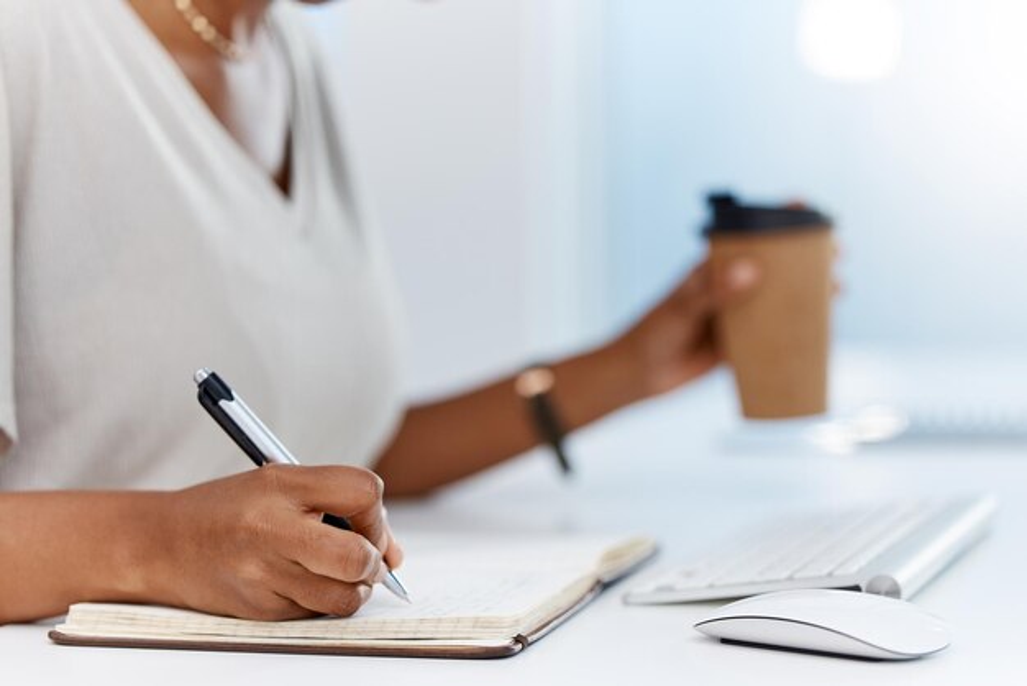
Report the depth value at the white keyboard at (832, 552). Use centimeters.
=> 125.1 cm
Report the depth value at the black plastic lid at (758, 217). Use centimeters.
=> 153.0 cm
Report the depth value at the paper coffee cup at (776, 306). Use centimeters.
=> 154.7 cm
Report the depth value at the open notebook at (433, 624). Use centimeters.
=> 111.2 cm
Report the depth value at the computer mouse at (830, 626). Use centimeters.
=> 108.3 cm
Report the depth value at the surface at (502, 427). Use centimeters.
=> 173.1 cm
